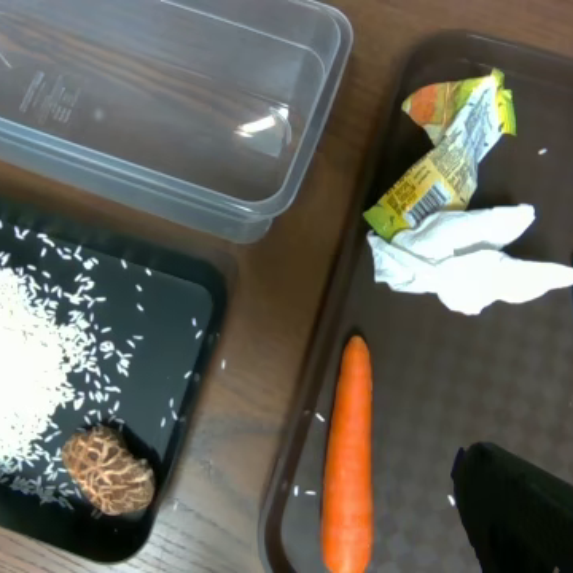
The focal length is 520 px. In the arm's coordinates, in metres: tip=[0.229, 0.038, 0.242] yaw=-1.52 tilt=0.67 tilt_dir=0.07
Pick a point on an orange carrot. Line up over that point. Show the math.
Orange carrot: at (347, 518)
Where the gripper would land: (218, 418)
Gap right in the picture ≈ 0.077 m
Gap up in the picture ≈ -0.054 m
Picture right, in the arm's axes = (cos(yaw), sin(yaw)) = (cos(-1.52), sin(-1.52)) = (0.051, -0.999)
Picture up, in the arm's axes = (-sin(yaw), cos(yaw)) = (0.999, 0.051)
Move = gap right · picture right + gap up · picture up = 0.077 · (0.051, -0.999) + (-0.054) · (0.999, 0.051) = (-0.050, -0.080) m
New position = tip + move = (0.229, 0.038) + (-0.050, -0.080) = (0.179, -0.042) m
Length of the move = √((-0.050)² + (-0.080)²) = 0.094 m
Lined up before moving (within 0.02 m)? 0.094 ≥ 0.02, so no
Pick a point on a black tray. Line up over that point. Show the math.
Black tray: at (107, 540)
Where the gripper would land: (218, 418)
Gap right in the picture ≈ -0.068 m
Gap up in the picture ≈ -0.075 m
Picture right, in the arm's axes = (cos(yaw), sin(yaw)) = (cos(-1.52), sin(-1.52)) = (0.051, -0.999)
Picture up, in the arm's axes = (-sin(yaw), cos(yaw)) = (0.999, 0.051)
Move = gap right · picture right + gap up · picture up = -0.068 · (0.051, -0.999) + (-0.075) · (0.999, 0.051) = (-0.078, 0.064) m
New position = tip + move = (0.229, 0.038) + (-0.078, 0.064) = (0.151, 0.102) m
Length of the move = √((-0.078)² + 0.064²) = 0.101 m
Lined up before moving (within 0.02 m)? 0.101 ≥ 0.02, so no
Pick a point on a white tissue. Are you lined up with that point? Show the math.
White tissue: at (443, 257)
Where the gripper would land: (218, 418)
Gap right in the picture ≈ 0.141 m
Gap up in the picture ≈ 0.103 m
Picture right, in the arm's axes = (cos(yaw), sin(yaw)) = (cos(-1.52), sin(-1.52)) = (0.051, -0.999)
Picture up, in the arm's axes = (-sin(yaw), cos(yaw)) = (0.999, 0.051)
Move = gap right · picture right + gap up · picture up = 0.141 · (0.051, -0.999) + 0.103 · (0.999, 0.051) = (0.110, -0.136) m
New position = tip + move = (0.229, 0.038) + (0.110, -0.136) = (0.339, -0.098) m
Length of the move = √(0.110² + (-0.136)²) = 0.175 m
Lined up (within 0.02 m)? 0.175 ≥ 0.02, so no
